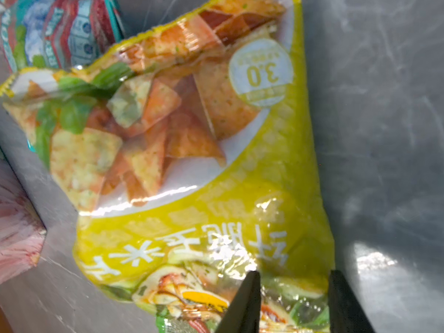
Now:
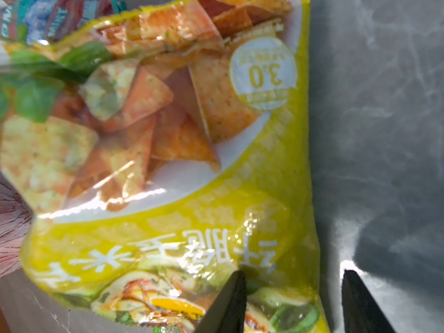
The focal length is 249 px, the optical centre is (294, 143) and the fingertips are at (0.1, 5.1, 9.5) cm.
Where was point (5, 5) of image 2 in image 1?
[4, 9]
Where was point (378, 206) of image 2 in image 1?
[359, 177]
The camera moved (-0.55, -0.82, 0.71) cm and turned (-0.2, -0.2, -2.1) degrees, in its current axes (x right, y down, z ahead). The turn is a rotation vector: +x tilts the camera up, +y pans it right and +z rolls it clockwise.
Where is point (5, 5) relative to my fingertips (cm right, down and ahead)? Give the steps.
Match in image 1: (4, 9)
Lens distortion: small
Corrected for the turn = (4, 9) rotated by (0.2, 0.2, 2.1) degrees = (11, -2)
Parallax in y = -2 - 5 = -7 px, too small to triangulate
Depth by eye ≈ 14.7 cm
Right of the camera ≈ -17.1 cm
Down from the camera ≈ -7.6 cm
Offset = (right, down, depth) - fingertips = (-17.1, -7.6, 14.7) - (0.1, 5.1, 9.5) = (-17.2, -12.7, 5.2) cm
Would closing now pinch that exact spot? no
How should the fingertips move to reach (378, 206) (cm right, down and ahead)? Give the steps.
Match in image 1: (359, 177)
Lens distortion: small
Corrected for the turn = (359, 177) rotated by (0.2, 0.2, 2.1) degrees = (359, 179)
Parallax in y = 179 - 206 = -27 px
Pixels from centre = 179 - 143 = 36 px
Depth = (focal length * move down - pixels from centre * move ahead) / parallax = (249 * (-0.82) - 36 * 0.71) / (-27) = (-204.18 - 25.56) / (-27) = -229.74 / (-27) = 8.5 cm
Right of the camera ≈ 2.9 cm
Down from the camera ≈ 2.0 cm
Offset = (right, down, depth) - fingertips = (2.9, 2.0, 8.5) - (0.1, 5.1, 9.5) = (2.8, -3.1, -1.0) cm
Would closing now pinch that exact spot? no
